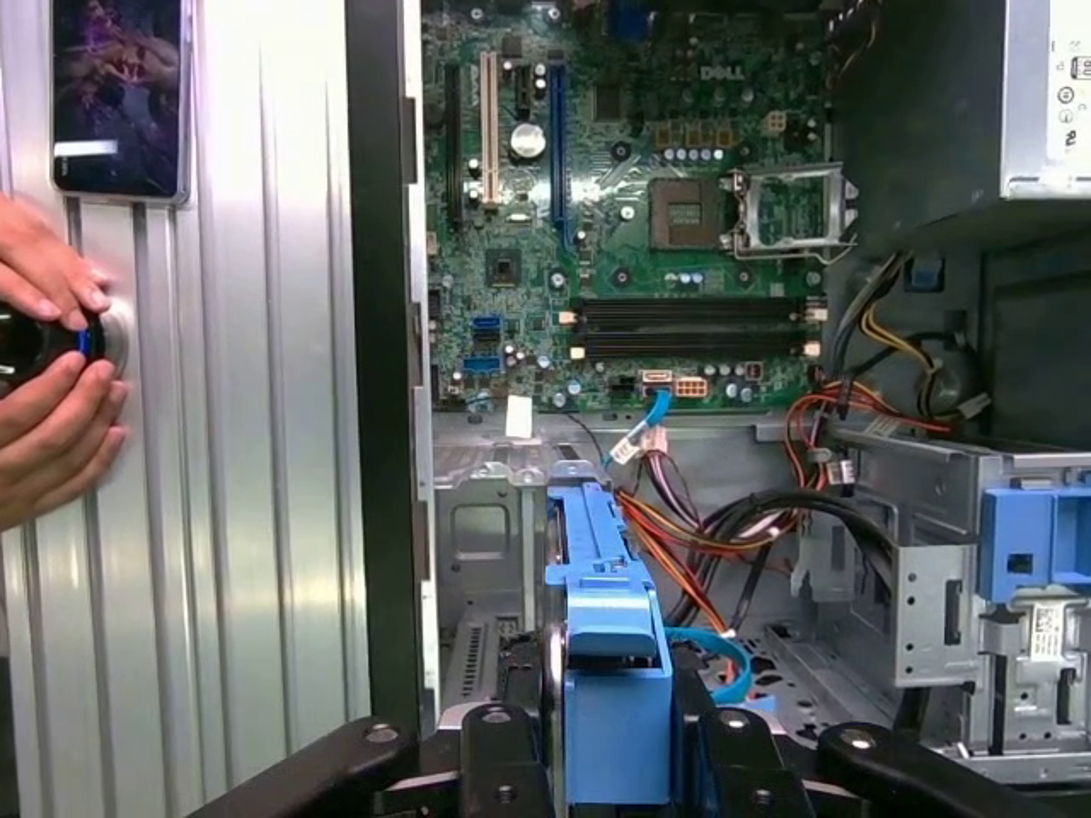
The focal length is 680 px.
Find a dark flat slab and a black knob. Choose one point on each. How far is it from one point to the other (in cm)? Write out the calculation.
Dark flat slab: at (118, 92), depth ≈ 39.4 cm
Black knob: at (41, 341), depth ≈ 37.0 cm
Difference across the image ≈ 15.2 cm
Depth difference = 39.4 - 37.0 = 2.4 cm
Distance = √(difference across the image² + depth difference²) = √(15.2² + 2.4²) = 15.4 cm
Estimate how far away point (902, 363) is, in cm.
42.9
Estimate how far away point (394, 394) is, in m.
0.25
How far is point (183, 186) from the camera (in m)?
0.40
